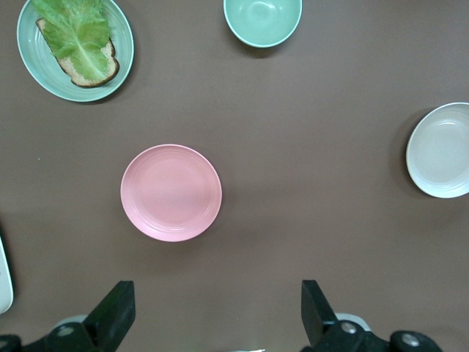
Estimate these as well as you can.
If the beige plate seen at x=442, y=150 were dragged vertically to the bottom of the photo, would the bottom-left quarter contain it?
no
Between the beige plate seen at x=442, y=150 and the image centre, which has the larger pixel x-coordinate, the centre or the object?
the object
